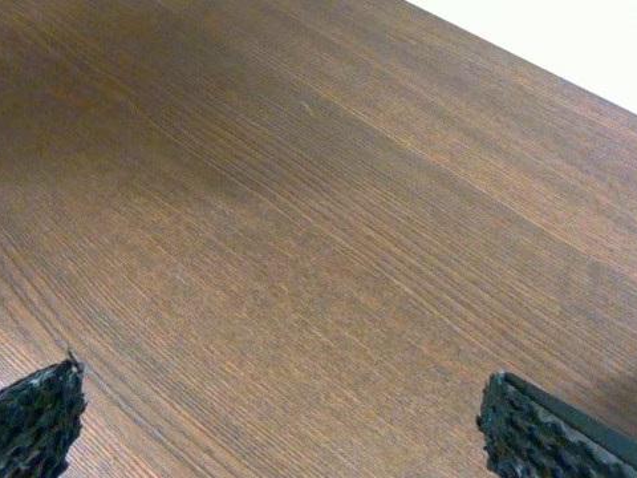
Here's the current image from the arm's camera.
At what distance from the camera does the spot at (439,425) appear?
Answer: ~26.2 cm
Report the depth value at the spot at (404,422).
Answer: ~26.1 cm
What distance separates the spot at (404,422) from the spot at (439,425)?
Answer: ~2.2 cm
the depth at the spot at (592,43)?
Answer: ~35.6 cm
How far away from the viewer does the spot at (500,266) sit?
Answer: ~31.0 cm
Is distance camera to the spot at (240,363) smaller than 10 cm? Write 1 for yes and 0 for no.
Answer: 0
